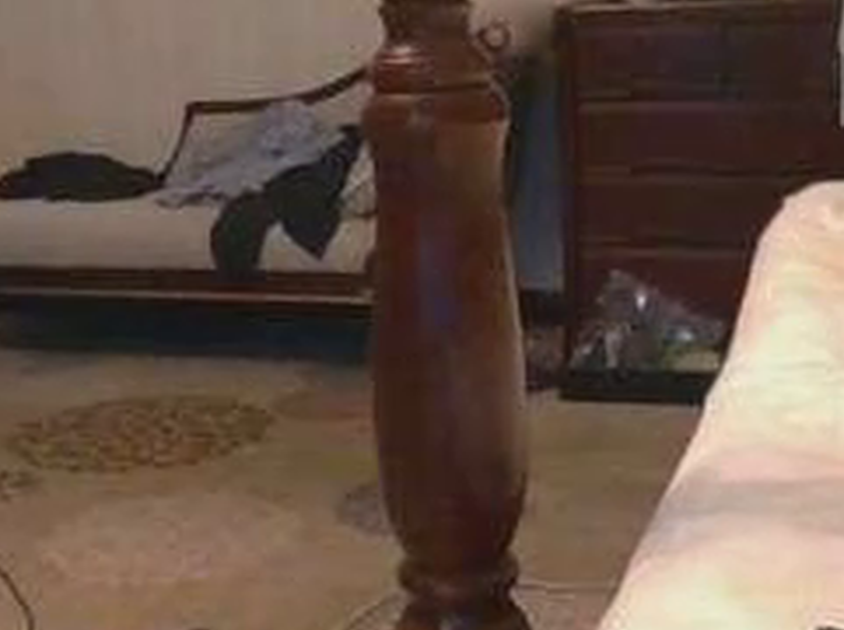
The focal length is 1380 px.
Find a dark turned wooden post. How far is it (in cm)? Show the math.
Pixel: (446, 306)
Opposite edges: (365, 132), (505, 125)
Apparent size = sqrt((505 - 365)^2 + (132 - 125)^2) = 140 px
Real size: about 8.7 cm
Depth = focal length * real size / apparent size = 1380 * 8.7 / 140 = 85.8 cm
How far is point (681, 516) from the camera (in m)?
0.747
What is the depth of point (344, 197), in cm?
337.8
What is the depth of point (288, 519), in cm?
253.6
